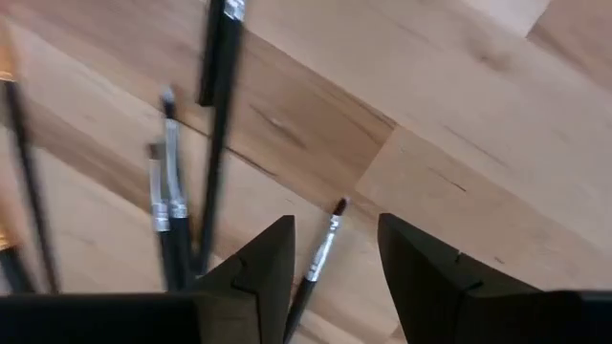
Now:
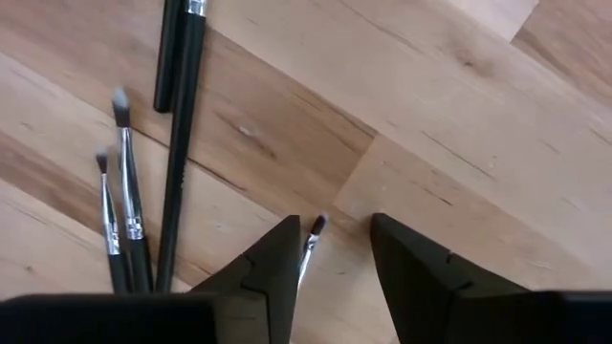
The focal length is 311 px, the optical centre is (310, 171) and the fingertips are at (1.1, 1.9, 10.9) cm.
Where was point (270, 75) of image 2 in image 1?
[299, 72]
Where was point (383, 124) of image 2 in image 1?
[403, 116]
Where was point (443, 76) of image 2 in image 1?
[460, 71]
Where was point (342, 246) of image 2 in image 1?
[363, 228]
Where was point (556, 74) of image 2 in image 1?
[570, 66]
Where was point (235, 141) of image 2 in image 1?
[268, 132]
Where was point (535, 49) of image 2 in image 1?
[550, 43]
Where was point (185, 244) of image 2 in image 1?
[222, 223]
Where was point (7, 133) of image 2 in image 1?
[75, 125]
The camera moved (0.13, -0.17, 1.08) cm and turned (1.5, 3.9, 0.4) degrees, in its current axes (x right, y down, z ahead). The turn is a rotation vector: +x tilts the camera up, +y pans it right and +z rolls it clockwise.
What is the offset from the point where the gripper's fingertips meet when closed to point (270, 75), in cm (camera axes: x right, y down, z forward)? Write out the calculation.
Match in image 1: (299, 72)
Lens distortion: small
With the camera's turn undone = (299, 72) rotated by (-1.5, -3.9, -0.4) degrees = (277, 81)
Parallax in x = 277 − 270 = 7 px, too small to triangulate
Estimated depth ≈ 9.6 cm
Right of the camera = (x − centre x) × depth / focal length = (270 − 310) × 9.6 / 311 = -1.2 cm
Down from the camera = (y − centre y) × depth / focal length = (75 − 171) × 9.6 / 311 = -3.0 cm
From the fingertips = (right, down, depth) − fingertips = (-1.2, -3.0, 9.6) − (1.1, 1.9, 10.9) = (-2.3, -4.9, -1.3) cm
Would the fingertips close on that exact spot? no
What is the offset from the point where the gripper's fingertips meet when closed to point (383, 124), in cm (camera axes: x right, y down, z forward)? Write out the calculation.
Match in image 1: (403, 116)
Lens distortion: small
With the camera's turn undone = (403, 116) rotated by (-1.5, -3.9, -0.4) degrees = (380, 125)
Parallax in x = 380 − 383 = -3 px, too small to triangulate
Estimated depth ≈ 9.8 cm
Right of the camera = (x − centre x) × depth / focal length = (383 − 310) × 9.8 / 311 = 2.3 cm
Down from the camera = (y − centre y) × depth / focal length = (124 − 171) × 9.8 / 311 = -1.5 cm
From the fingertips = (right, down, depth) − fingertips = (2.3, -1.5, 9.8) − (1.1, 1.9, 10.9) = (1.2, -3.4, -1.1) cm
Would the fingertips close on that exact spot? no
